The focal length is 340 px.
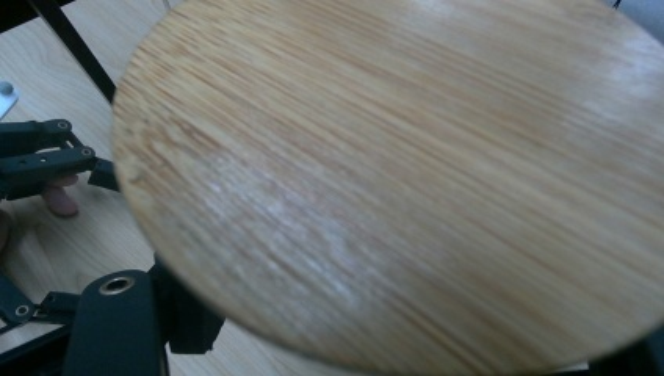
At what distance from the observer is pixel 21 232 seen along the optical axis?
24.5 cm

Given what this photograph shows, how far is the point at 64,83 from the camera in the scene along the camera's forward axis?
32.9 cm

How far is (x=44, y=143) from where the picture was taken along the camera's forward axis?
0.712 feet

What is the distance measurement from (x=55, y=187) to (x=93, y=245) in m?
0.047

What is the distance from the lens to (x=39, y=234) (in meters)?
0.244

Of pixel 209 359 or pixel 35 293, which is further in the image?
pixel 35 293

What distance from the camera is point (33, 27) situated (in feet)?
1.251

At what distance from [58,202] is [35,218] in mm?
32

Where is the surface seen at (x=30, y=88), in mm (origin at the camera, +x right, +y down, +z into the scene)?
(-291, -96, 327)

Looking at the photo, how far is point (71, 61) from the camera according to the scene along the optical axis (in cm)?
34.7

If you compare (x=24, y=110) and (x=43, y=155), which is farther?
(x=24, y=110)

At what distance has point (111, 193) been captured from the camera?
26.1 cm

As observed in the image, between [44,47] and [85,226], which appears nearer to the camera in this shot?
[85,226]

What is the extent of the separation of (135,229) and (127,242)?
0.033 ft

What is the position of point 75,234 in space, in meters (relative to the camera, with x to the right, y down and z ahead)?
(-0.184, 0.034, 0.243)

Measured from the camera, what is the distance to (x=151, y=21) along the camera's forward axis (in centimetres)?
38.3

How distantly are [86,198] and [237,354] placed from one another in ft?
0.562
